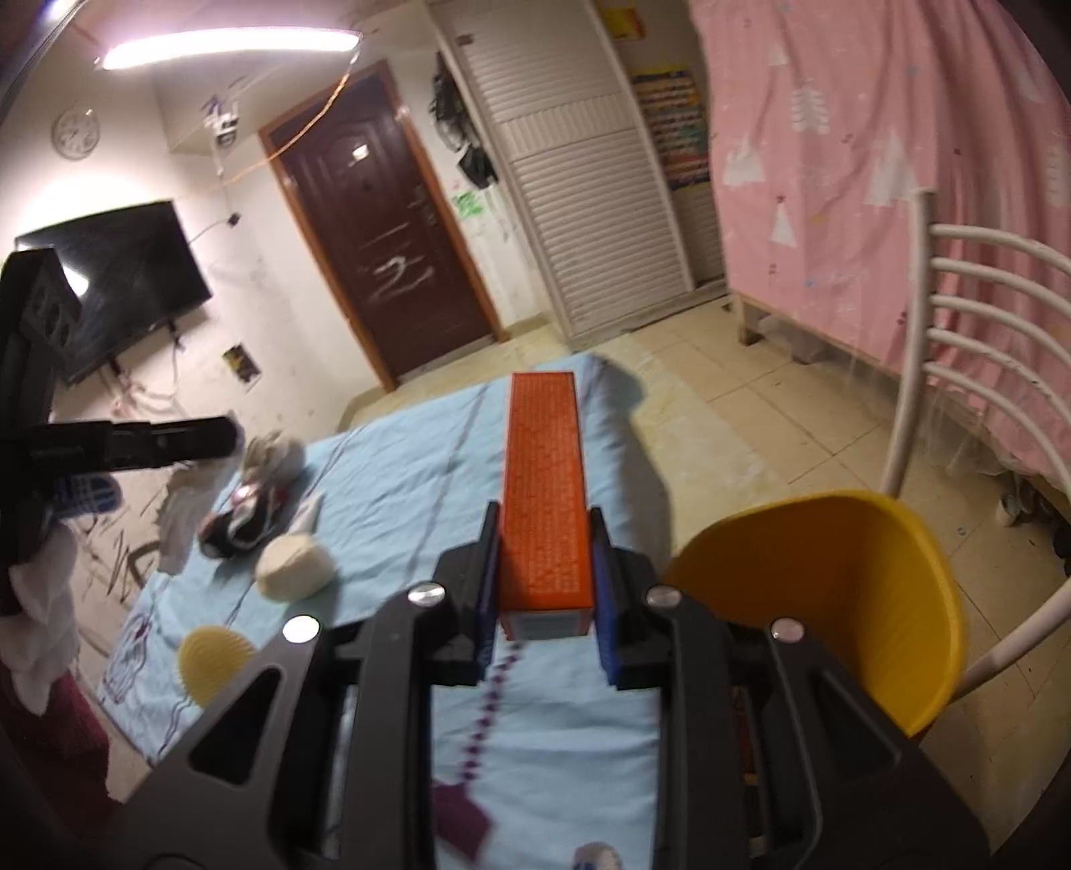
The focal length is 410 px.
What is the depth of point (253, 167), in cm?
169.8
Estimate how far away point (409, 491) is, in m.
0.284
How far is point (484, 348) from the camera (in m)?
2.671
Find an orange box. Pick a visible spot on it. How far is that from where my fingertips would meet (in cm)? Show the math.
Where the fingertips would meet: at (546, 536), depth ≈ 12.9 cm
Orange box: at (544, 569), depth ≈ 9.7 cm
Forward = object depth - fingertip depth = 9.7 - 12.9 = -3.2 cm
Right of the fingertips ≈ -0.1 cm
Down from the fingertips ≈ -0.1 cm
Distance = sqrt(forward^2 + right^2 + down^2) = sqrt((-3.2)^2 + (-0.1)^2 + (-0.1)^2) = 3.2 cm
